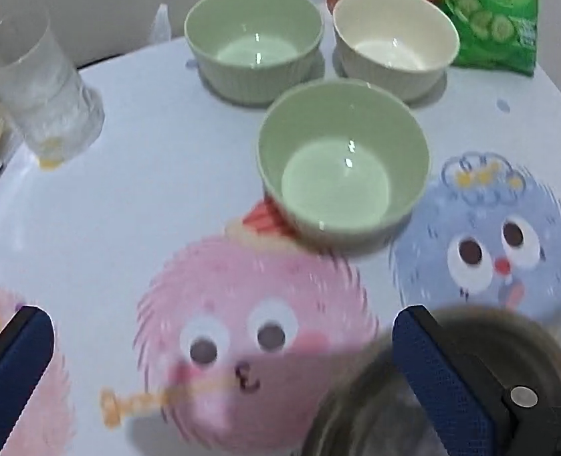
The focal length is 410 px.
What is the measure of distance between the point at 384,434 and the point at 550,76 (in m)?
1.25

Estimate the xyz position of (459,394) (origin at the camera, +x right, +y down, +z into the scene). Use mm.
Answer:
(39, 36, 79)

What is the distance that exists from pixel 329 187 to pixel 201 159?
0.335ft

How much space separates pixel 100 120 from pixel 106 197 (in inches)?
3.03

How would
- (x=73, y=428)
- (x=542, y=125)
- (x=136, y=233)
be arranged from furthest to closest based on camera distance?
1. (x=542, y=125)
2. (x=136, y=233)
3. (x=73, y=428)

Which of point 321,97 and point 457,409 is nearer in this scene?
point 457,409

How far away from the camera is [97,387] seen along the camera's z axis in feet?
0.81

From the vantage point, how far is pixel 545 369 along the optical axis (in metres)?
0.21

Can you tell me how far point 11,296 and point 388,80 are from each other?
0.34 metres

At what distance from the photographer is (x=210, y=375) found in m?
0.25

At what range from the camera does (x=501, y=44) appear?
326 mm

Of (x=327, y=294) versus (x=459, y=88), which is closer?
(x=327, y=294)

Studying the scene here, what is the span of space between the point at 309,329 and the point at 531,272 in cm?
18.1

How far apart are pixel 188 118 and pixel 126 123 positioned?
56 mm

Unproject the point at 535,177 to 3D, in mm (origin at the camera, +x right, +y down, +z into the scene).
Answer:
(227, -38, 315)

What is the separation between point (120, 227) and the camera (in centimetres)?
29.5

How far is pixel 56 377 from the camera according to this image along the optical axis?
0.25 meters

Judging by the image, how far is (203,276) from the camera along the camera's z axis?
0.28m

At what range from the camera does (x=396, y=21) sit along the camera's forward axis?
1.135ft

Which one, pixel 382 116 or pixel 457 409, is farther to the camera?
pixel 382 116

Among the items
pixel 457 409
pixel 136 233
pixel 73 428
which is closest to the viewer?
pixel 457 409

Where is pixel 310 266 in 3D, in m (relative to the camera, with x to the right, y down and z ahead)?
(0.021, 0.027, 0.285)

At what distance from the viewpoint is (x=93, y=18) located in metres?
0.84
